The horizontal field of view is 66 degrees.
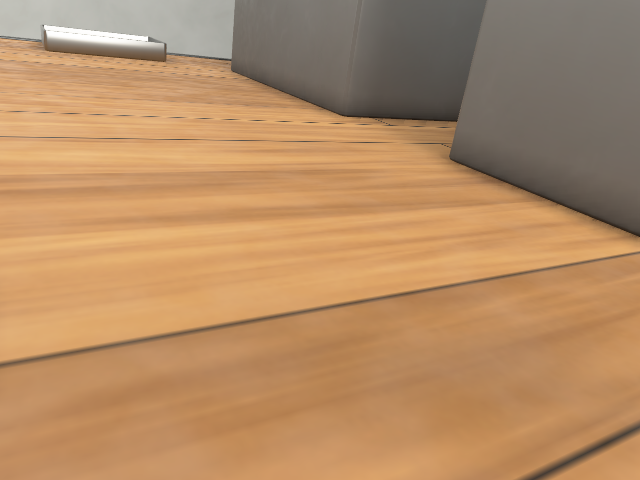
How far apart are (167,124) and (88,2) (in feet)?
10.099

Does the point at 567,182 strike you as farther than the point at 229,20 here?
No

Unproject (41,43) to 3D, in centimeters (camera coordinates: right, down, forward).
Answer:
(-78.9, -55.7, 139.3)

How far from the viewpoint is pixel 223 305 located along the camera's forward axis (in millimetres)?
266

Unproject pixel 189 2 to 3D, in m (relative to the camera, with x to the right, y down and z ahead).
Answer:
(-0.901, -1.640, 3.393)

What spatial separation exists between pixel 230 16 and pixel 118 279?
3710mm

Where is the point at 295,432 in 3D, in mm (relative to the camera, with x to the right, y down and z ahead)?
(-9, 75, 190)

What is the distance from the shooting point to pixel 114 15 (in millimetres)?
3212

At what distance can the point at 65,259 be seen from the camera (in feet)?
0.948

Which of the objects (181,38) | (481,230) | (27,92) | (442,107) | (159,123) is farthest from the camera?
(181,38)

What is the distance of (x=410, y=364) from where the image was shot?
240mm

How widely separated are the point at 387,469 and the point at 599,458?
91 millimetres

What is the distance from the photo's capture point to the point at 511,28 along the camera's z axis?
0.578 meters

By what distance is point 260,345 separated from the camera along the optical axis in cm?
23.8

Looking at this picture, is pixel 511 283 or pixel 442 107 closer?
pixel 511 283

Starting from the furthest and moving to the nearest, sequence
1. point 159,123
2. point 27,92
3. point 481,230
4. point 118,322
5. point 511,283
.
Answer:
point 27,92 → point 159,123 → point 481,230 → point 511,283 → point 118,322

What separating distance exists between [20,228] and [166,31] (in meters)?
3.507

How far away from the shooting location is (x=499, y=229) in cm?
44.3

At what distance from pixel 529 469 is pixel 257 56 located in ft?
3.890

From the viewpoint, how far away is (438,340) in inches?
10.35

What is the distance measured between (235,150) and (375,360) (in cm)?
39.6

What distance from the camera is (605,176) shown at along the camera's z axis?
19.58 inches
